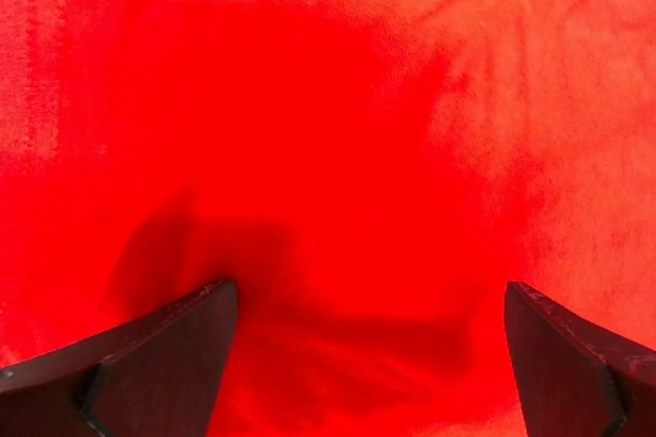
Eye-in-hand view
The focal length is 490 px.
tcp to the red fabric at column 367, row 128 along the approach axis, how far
28 millimetres.

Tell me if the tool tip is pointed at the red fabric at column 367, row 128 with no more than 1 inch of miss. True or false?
False

